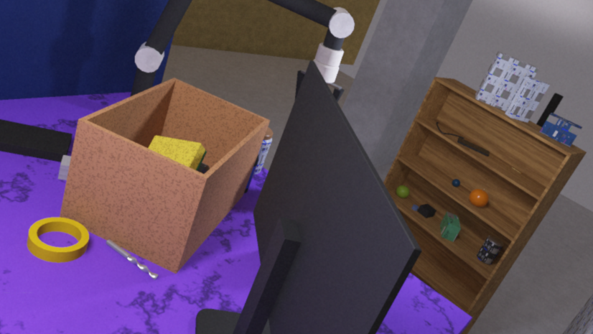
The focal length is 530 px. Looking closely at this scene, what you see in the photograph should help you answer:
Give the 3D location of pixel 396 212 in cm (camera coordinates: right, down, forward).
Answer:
(9.8, 4.4, 52.6)

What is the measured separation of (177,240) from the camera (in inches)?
39.45

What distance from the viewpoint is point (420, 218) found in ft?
8.24

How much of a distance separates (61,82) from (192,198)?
752 mm

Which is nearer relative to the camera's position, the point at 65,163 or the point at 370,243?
the point at 370,243

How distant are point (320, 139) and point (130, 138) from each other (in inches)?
22.58

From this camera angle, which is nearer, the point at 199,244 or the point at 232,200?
the point at 199,244

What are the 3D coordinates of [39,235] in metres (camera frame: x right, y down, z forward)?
(-0.476, 0.127, 0.989)

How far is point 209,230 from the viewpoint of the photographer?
3.818 ft

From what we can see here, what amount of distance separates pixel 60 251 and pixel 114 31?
0.79m

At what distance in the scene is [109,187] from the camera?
1.00m

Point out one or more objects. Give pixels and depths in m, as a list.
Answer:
- box (20, 138): 1.203 m

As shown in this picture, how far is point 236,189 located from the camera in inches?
49.39

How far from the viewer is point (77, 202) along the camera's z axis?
3.377ft

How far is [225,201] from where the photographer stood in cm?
119.0

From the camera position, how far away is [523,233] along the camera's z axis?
2.17m

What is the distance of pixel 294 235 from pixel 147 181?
34.8 centimetres

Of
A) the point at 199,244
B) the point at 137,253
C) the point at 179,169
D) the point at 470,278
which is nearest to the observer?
the point at 179,169
